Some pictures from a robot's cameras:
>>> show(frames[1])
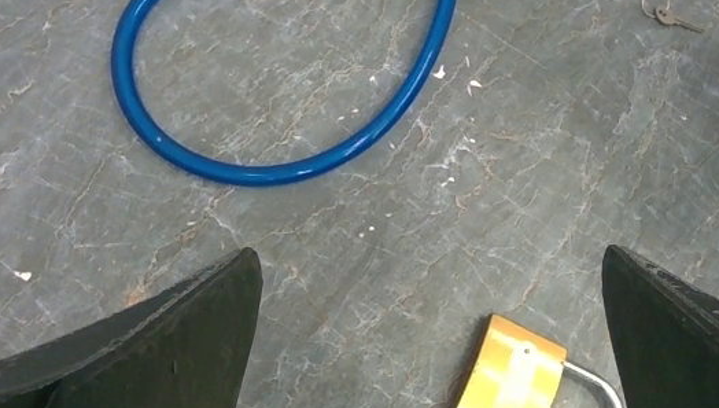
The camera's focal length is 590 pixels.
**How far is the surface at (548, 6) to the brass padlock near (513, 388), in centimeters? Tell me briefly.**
27.3 centimetres or so.

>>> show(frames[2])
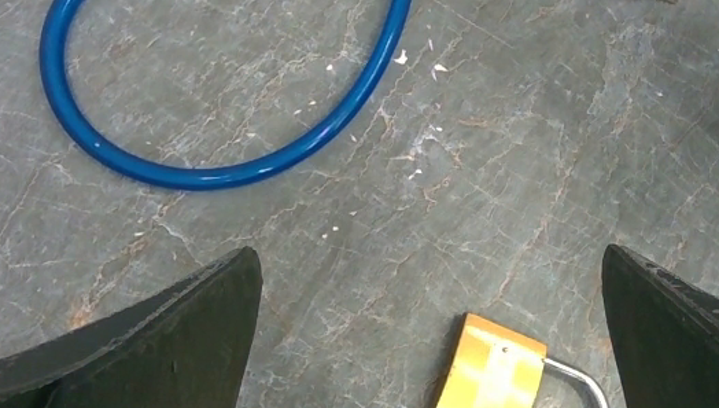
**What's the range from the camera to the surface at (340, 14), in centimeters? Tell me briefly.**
Estimated at 37.8 centimetres.

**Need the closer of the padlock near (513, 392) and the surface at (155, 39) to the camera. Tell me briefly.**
The padlock near (513, 392) is in front.

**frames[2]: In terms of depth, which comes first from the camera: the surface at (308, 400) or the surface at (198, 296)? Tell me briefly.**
The closer one is the surface at (198, 296).

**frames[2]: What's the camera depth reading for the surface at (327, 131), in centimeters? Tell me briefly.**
Looks like 34.5 centimetres.

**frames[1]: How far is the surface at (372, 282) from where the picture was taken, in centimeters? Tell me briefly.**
35.1 centimetres from the camera.

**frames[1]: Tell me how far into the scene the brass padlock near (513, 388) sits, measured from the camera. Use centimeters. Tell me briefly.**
It's roughly 32.4 centimetres from the lens.

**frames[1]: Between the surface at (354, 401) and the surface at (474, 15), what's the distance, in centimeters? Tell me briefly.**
About 26.8 centimetres.

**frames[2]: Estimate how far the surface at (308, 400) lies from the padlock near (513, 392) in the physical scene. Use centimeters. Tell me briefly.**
roughly 10.8 centimetres

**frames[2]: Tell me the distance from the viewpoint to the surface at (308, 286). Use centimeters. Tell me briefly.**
Roughly 33.0 centimetres from the viewpoint.

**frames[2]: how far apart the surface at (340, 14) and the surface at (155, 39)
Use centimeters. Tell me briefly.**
About 11.0 centimetres apart.

